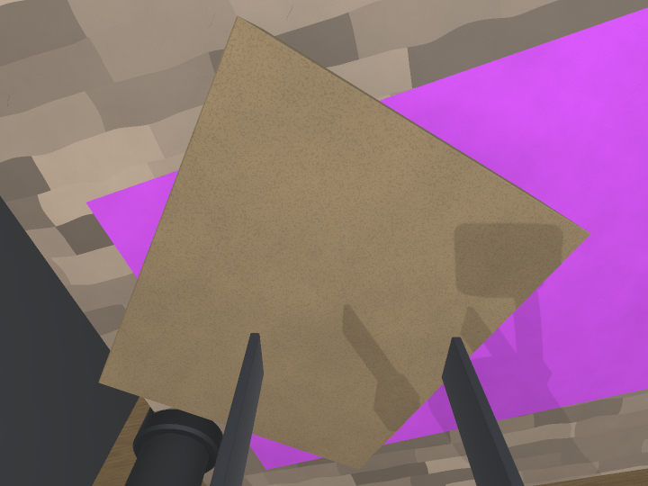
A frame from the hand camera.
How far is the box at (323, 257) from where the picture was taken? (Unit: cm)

20.6 centimetres from the camera.

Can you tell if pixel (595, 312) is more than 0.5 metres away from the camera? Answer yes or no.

No

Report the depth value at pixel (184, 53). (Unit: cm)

I'd say 22.6 centimetres.

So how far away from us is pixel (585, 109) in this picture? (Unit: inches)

Pixel (585, 109) sits about 9.6 inches away.

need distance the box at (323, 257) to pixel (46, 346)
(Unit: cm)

My estimate is 62.4 centimetres.

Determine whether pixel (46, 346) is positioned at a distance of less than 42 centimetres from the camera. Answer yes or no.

No

